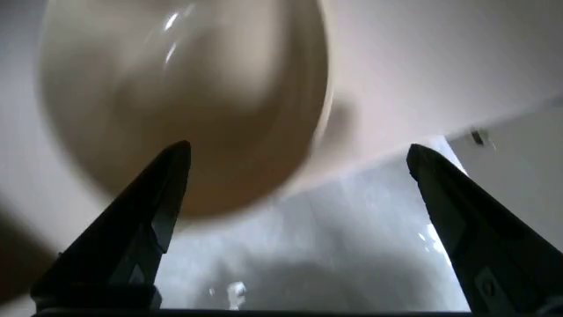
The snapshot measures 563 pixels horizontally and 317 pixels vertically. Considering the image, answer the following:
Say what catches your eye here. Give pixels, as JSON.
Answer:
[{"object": "bowl", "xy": [186, 97]}]

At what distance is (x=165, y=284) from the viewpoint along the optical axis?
707 mm
